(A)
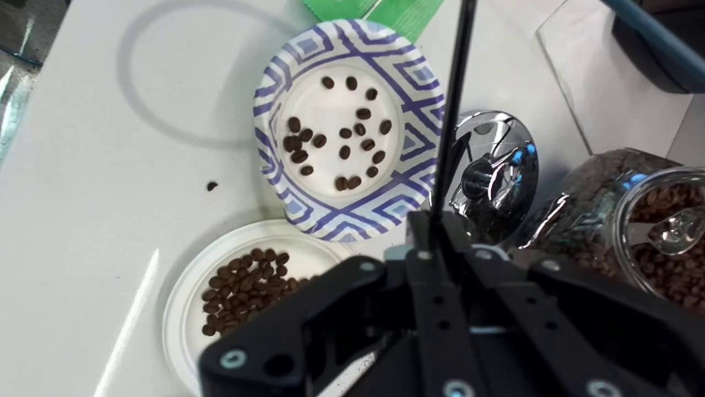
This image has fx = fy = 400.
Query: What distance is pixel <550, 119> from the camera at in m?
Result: 0.401 meters
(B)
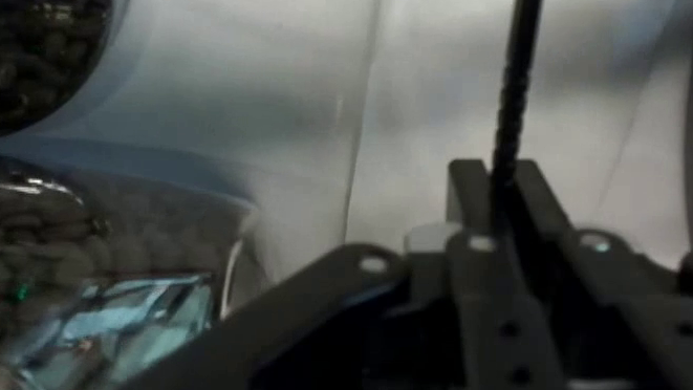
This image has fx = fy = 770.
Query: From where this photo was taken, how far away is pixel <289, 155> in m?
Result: 0.245 meters
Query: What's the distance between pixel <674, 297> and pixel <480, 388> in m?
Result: 0.035 meters
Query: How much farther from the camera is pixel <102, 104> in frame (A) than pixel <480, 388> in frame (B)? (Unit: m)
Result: 0.151 meters
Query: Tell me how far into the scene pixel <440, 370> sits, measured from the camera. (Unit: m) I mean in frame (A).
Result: 0.073 meters
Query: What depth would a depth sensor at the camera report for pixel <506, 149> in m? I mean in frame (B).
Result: 0.162 meters
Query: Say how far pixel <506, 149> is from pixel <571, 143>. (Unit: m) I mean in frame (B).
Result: 0.083 meters
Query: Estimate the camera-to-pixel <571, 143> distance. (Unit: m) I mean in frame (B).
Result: 0.237 meters
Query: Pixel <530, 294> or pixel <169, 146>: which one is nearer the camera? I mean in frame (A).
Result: Pixel <530, 294>
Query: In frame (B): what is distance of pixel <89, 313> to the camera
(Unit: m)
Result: 0.164 meters
